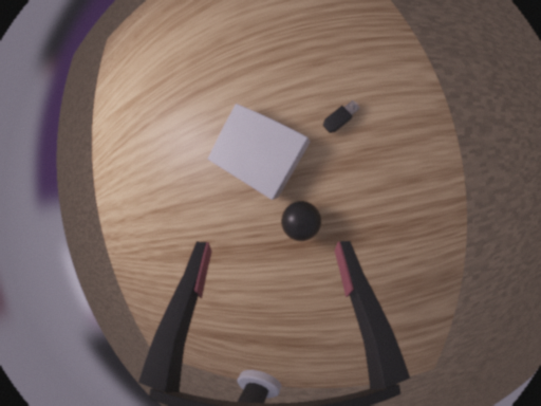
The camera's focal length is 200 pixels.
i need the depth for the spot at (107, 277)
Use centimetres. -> Around 168.8 cm
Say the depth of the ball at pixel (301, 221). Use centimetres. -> Around 18.3 cm
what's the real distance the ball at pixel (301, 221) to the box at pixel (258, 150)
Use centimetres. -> Around 8.8 cm
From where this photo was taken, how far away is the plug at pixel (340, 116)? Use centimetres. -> Around 18.7 cm
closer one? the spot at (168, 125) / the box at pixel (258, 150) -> The box at pixel (258, 150)
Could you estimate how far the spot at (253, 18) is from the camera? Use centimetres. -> Around 20.7 cm
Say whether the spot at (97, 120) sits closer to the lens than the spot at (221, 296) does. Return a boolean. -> False
